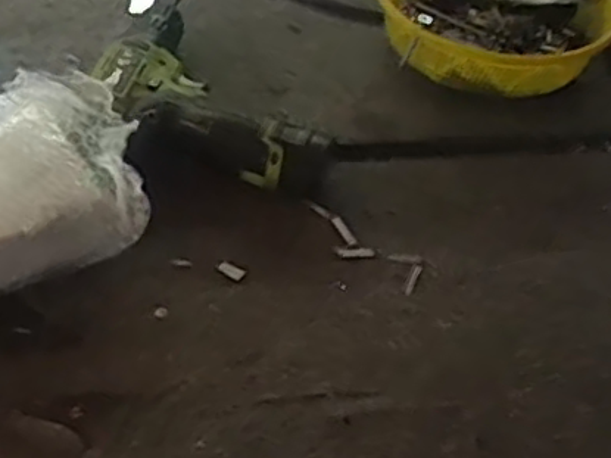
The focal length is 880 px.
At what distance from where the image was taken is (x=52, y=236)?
20.51 inches

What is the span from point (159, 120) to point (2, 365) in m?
0.20

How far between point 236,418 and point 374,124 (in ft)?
0.88

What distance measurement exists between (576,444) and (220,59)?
1.275 ft

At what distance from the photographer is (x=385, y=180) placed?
0.64m

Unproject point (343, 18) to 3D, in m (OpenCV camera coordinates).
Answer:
(0.033, -0.183, 0.759)

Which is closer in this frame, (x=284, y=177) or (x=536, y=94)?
(x=284, y=177)

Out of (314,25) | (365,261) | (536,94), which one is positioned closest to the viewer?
(365,261)

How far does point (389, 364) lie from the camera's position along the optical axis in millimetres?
532

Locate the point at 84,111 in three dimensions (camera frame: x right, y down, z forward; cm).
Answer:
(-14.3, -7.6, 55.8)

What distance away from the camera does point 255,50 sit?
2.348 ft

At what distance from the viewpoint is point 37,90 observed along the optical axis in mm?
559

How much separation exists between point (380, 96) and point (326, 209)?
133mm

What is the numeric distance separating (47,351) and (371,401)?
0.19m

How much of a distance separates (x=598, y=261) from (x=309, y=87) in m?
0.25

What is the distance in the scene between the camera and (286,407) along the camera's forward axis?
0.51 meters

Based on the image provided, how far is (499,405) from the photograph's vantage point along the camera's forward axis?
517 mm

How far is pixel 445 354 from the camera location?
541 millimetres

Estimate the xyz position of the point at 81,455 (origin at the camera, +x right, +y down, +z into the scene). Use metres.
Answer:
(-0.121, 0.122, 0.471)

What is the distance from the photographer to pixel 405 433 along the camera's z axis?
19.68 inches

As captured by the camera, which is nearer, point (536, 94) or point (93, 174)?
point (93, 174)

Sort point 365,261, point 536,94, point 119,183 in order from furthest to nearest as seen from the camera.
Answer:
1. point 536,94
2. point 365,261
3. point 119,183

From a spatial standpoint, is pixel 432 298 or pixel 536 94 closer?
pixel 432 298
